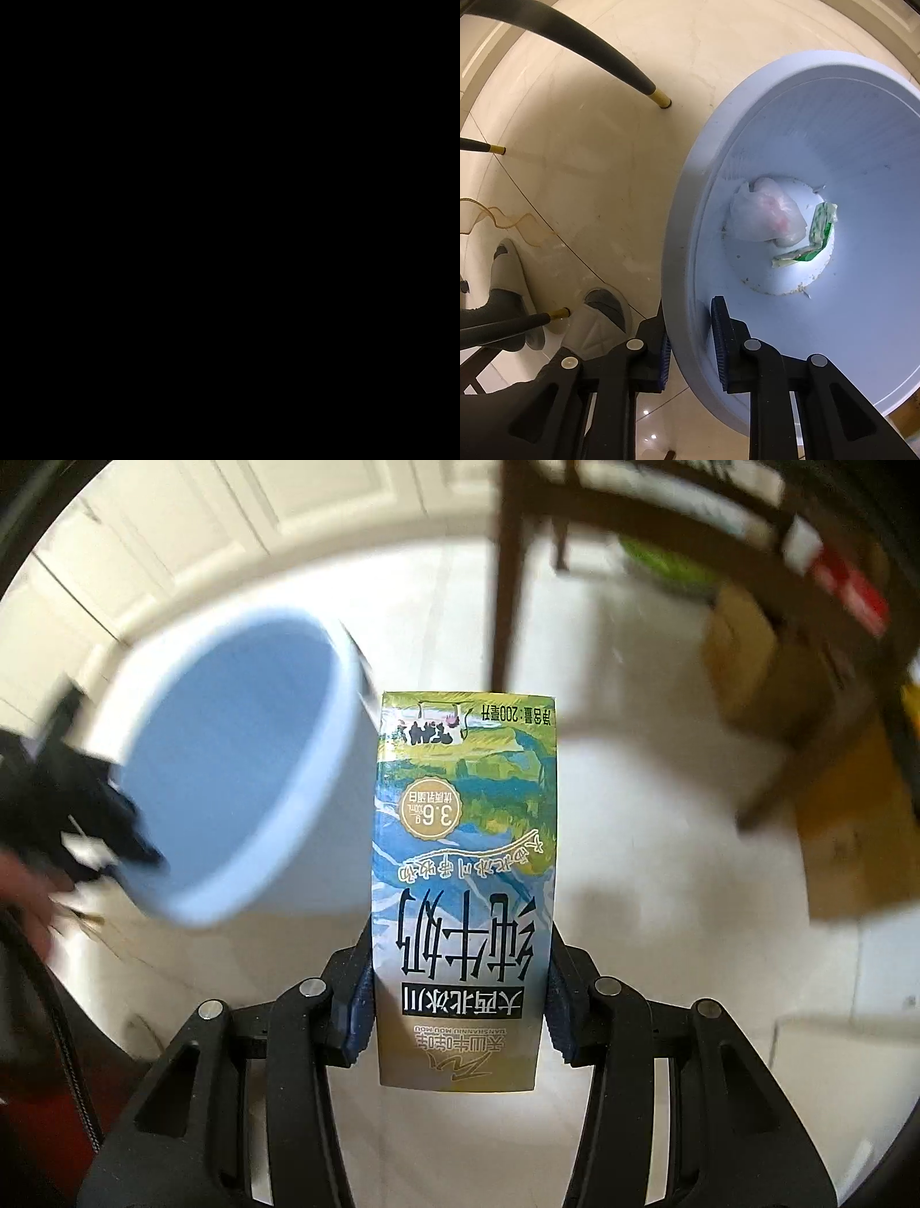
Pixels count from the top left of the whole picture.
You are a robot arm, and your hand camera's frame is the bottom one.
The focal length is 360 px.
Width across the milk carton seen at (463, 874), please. 4.7 cm.
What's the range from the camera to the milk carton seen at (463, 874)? 9.0 cm.
